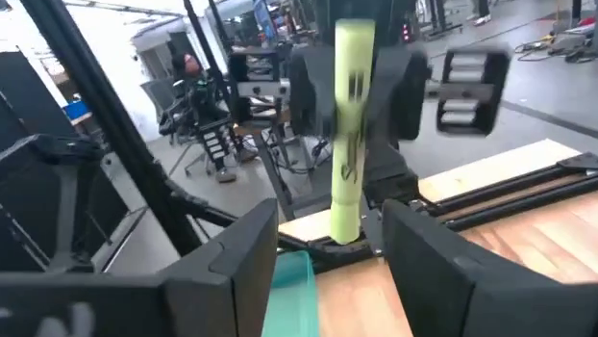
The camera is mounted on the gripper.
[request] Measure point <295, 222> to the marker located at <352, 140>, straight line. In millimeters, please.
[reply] About 601 millimeters.
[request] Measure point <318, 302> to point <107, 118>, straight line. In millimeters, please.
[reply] About 428 millimeters.
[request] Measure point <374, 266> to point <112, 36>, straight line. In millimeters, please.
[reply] About 4680 millimeters.
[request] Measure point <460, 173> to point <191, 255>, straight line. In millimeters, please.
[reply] About 721 millimeters.
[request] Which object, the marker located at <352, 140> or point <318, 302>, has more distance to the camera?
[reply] Point <318, 302>.
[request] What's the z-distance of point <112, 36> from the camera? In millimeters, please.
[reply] About 4009 millimeters.
